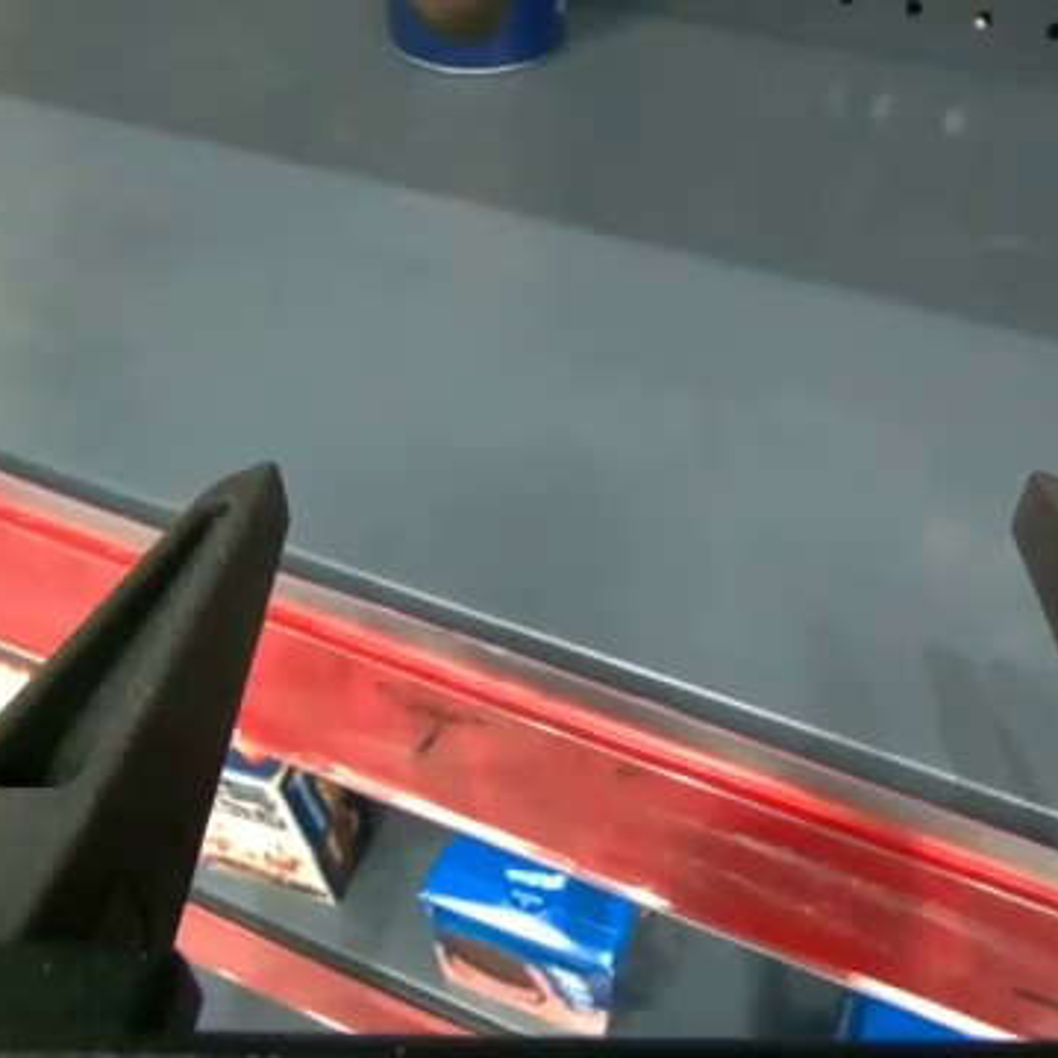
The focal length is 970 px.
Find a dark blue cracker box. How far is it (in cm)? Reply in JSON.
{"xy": [530, 930], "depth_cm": 43.7}
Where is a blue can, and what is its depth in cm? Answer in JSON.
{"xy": [459, 48], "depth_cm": 32.6}
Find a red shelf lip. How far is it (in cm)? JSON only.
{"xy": [930, 909], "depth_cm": 17.3}
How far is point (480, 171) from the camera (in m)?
0.29
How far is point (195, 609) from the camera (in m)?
0.09
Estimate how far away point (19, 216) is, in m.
0.27
